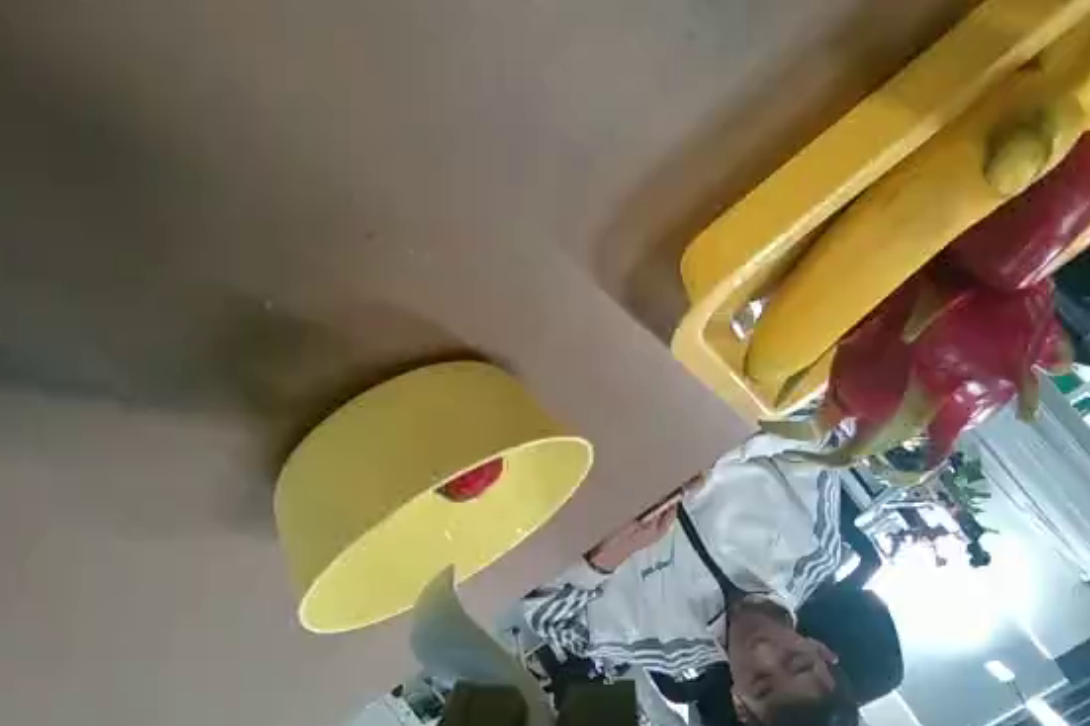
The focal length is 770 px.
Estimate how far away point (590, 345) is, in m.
0.319
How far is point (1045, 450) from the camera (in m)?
4.953
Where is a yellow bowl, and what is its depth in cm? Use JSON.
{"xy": [370, 531], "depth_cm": 22.1}
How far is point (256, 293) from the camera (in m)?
0.187
